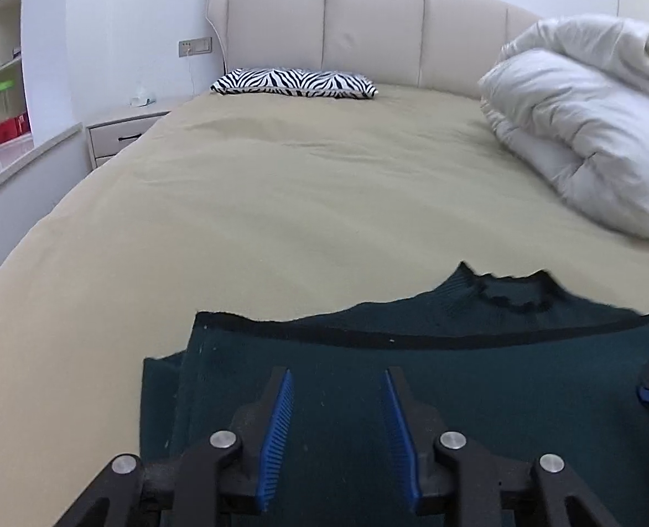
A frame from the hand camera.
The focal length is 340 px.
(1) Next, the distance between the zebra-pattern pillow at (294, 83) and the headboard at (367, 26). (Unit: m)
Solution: 0.473m
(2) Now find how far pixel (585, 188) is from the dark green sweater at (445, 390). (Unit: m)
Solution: 0.480m
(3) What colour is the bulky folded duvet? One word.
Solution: White
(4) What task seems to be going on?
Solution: The robot seems to be folding a garment on a bed.
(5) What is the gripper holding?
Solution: Nothing visible; its jaws are open
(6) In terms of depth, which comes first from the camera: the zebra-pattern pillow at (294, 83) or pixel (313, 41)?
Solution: the zebra-pattern pillow at (294, 83)
